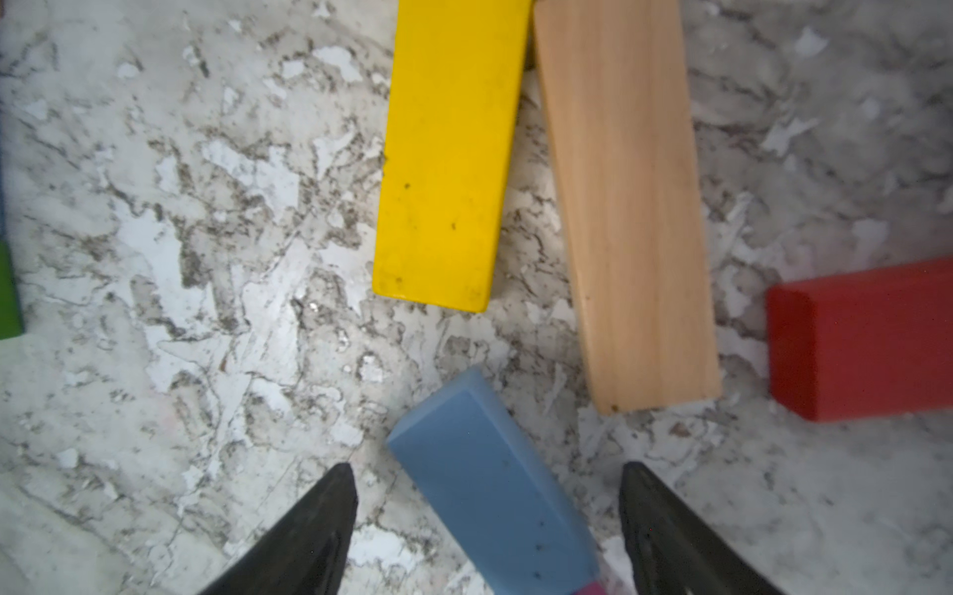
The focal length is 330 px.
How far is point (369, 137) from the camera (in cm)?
9.3
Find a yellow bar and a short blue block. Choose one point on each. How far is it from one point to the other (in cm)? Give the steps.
Yellow bar: at (461, 42), depth ≈ 7.5 cm
Short blue block: at (458, 443), depth ≈ 8.4 cm
Difference in the image plane ≈ 8.7 cm
Depth difference = 8.4 - 7.5 = 0.9 cm
Distance = sqrt(difference in the image plane^2 + depth difference^2) = sqrt(8.7^2 + 0.9^2) = 8.7 cm
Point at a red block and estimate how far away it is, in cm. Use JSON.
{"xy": [861, 329], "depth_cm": 7.3}
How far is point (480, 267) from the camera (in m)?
0.080
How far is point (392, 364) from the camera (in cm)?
10.2
